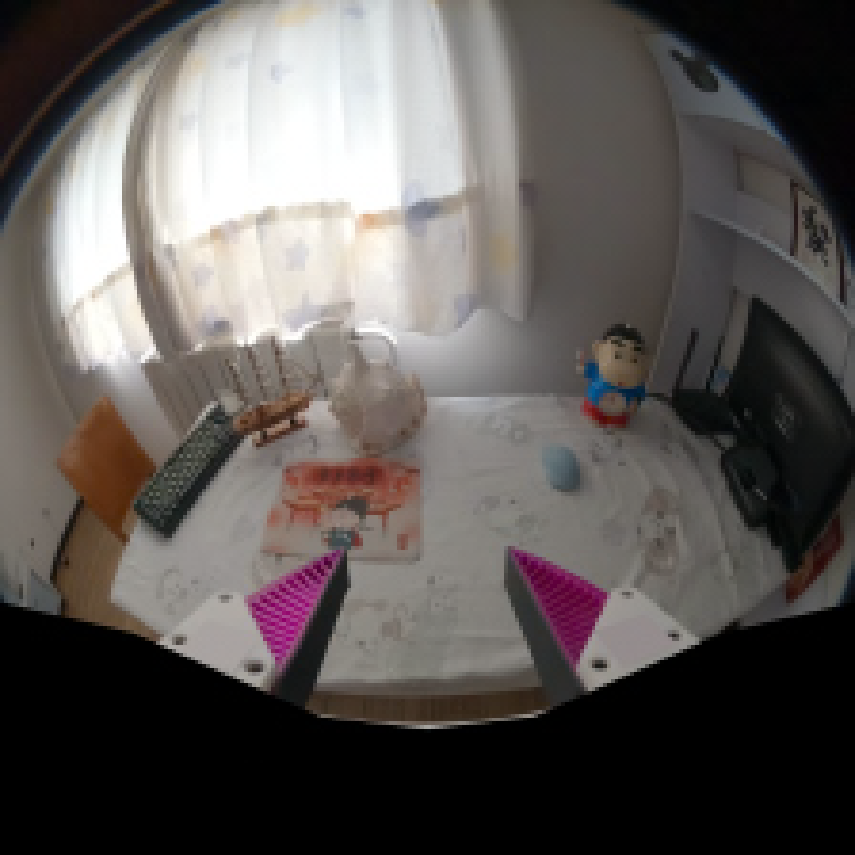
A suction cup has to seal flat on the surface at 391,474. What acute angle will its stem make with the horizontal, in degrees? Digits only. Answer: 90
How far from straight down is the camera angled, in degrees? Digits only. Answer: 48
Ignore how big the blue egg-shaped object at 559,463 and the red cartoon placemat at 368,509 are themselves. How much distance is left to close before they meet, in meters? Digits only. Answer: 0.23
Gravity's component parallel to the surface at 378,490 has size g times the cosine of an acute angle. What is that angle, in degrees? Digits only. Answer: 87
